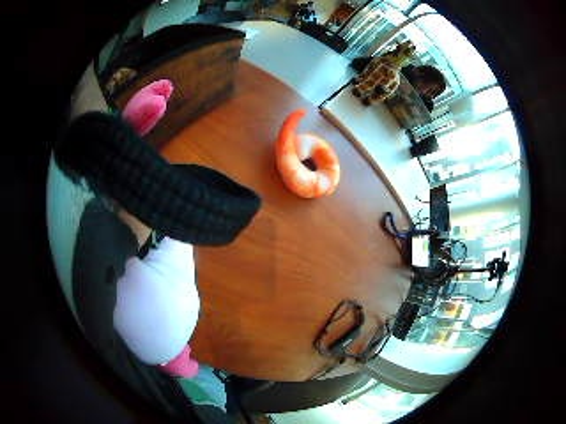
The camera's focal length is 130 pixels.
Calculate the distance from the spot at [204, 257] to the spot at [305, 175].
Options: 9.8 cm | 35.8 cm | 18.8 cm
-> 18.8 cm
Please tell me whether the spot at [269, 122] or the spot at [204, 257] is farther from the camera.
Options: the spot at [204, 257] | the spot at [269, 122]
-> the spot at [269, 122]
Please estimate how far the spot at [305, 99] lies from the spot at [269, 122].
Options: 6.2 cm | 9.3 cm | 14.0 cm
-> 14.0 cm
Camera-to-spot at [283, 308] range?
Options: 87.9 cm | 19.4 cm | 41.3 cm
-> 19.4 cm
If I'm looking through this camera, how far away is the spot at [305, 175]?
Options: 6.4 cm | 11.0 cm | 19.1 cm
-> 19.1 cm
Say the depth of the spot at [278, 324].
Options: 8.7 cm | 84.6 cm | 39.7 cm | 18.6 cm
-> 18.6 cm
